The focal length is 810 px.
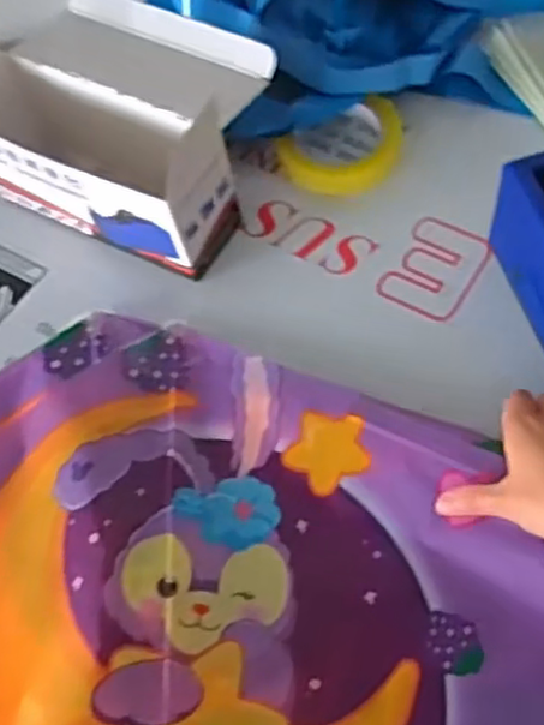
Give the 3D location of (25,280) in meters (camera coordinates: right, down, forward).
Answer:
(-0.208, -0.070, 0.714)

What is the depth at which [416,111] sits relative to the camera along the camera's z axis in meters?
0.745

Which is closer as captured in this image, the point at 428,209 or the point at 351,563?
the point at 351,563

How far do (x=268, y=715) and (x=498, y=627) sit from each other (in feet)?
0.514

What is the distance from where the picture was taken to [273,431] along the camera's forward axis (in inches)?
23.83

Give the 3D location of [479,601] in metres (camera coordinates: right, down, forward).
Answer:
(0.136, 0.157, 0.523)

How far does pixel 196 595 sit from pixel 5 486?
0.547ft

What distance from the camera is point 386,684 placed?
0.513 metres

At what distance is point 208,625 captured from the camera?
0.540 metres

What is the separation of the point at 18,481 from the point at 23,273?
20.0 centimetres

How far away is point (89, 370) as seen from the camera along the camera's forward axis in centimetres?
64.5

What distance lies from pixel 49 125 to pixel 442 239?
1.162 ft

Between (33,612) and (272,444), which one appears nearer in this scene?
(33,612)

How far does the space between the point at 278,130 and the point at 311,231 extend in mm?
104

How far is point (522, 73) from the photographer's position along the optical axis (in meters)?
0.740

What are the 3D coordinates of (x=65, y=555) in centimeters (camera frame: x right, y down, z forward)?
(-13.9, 13.0, 56.3)

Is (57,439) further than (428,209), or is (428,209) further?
(428,209)

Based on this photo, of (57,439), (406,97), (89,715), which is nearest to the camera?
(89,715)

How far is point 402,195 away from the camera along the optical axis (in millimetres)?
707

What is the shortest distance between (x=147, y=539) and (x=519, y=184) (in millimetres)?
364

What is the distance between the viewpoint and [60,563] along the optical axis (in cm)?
56.1

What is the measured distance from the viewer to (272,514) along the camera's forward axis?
0.580m

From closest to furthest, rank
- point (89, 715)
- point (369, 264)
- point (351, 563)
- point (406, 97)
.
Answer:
point (89, 715), point (351, 563), point (369, 264), point (406, 97)
